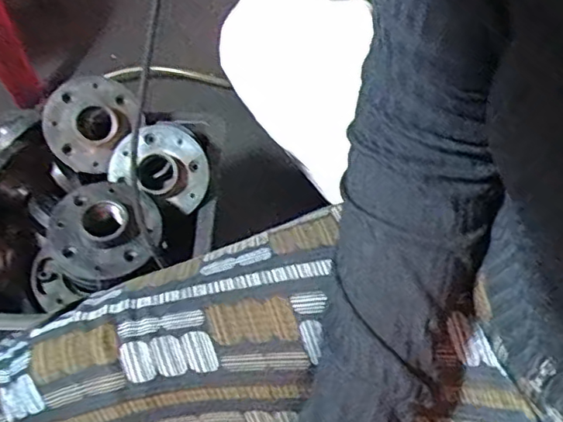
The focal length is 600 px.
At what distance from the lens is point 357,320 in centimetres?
36.1

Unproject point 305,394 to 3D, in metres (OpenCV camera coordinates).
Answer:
(0.016, 0.121, 0.395)

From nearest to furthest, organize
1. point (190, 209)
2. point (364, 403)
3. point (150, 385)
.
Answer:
point (364, 403) < point (150, 385) < point (190, 209)

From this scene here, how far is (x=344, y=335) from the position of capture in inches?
14.34

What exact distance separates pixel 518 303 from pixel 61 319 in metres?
0.299

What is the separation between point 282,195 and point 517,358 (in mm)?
514

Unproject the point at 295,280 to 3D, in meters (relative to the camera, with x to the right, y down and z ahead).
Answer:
(0.010, 0.048, 0.411)

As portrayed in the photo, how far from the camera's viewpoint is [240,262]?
0.427m

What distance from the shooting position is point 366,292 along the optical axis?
358mm

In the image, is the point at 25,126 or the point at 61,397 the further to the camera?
the point at 25,126

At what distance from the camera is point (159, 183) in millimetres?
598

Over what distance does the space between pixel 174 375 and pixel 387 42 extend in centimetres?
24.5

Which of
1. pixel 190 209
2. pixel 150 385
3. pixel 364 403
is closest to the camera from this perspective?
pixel 364 403

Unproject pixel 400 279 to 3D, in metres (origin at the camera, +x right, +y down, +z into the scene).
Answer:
(0.069, 0.040, 0.347)

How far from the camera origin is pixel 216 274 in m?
0.421

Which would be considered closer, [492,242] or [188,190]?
[492,242]

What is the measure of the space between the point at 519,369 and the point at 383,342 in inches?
3.12

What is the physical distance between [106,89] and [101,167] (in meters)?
0.082

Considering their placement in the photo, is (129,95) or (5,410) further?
(129,95)

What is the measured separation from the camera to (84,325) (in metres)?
0.403

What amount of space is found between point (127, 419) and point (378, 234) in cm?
20.4

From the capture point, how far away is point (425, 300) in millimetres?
348

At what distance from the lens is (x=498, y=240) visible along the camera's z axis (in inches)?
14.39
